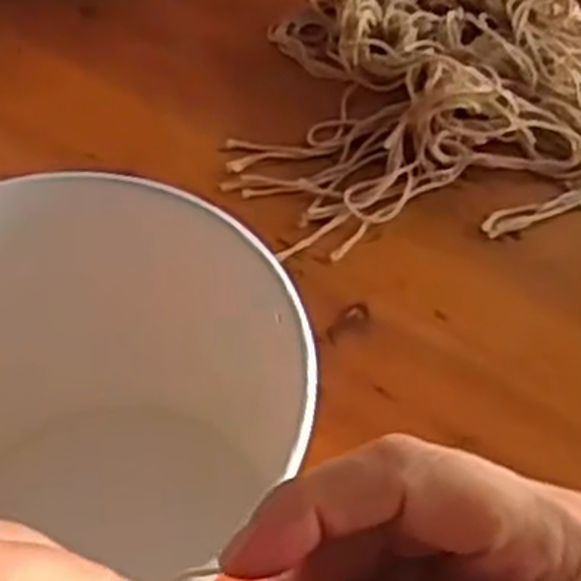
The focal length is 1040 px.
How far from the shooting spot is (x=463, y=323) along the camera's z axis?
47.8 centimetres

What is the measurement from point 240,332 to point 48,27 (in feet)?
0.996

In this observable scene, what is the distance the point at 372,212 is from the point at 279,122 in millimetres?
85

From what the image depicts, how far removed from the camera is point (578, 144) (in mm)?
532

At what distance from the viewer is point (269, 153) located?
1.781 ft

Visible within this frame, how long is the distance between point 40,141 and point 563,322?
28.8cm

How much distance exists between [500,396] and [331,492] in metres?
0.264

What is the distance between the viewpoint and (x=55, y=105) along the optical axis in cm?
57.7

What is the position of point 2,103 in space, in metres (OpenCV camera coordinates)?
(-0.156, -0.102, 0.575)

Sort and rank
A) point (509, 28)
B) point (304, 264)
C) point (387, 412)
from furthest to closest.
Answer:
point (509, 28) > point (304, 264) > point (387, 412)

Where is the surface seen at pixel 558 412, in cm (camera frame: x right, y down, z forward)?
(11.8, 5.4, 44.9)

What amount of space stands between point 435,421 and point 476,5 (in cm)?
25.9

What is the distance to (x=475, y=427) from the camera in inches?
17.61

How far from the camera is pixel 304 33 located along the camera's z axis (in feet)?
1.954

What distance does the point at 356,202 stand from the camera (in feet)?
1.695

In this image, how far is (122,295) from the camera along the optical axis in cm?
38.3

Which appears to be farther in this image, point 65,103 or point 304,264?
point 65,103

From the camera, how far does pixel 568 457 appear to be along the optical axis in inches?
17.15

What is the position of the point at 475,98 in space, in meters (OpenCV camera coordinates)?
(0.093, -0.096, 0.519)

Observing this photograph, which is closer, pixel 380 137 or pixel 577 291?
pixel 577 291

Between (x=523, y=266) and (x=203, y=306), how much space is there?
0.183 m

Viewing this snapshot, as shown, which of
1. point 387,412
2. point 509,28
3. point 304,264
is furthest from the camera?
point 509,28
